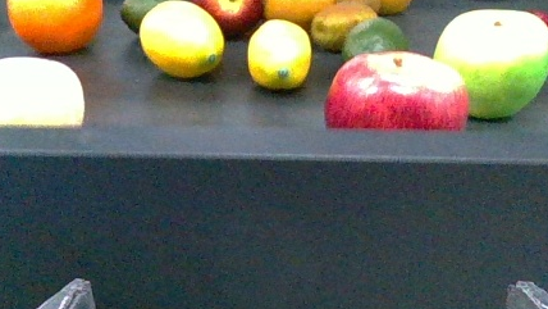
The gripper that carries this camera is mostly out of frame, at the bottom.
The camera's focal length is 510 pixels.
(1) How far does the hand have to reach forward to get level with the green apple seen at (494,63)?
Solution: 26.9 cm
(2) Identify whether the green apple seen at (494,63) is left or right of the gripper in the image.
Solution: Right
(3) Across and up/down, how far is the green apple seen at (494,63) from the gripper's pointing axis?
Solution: Right 15.6 cm; down 3.2 cm
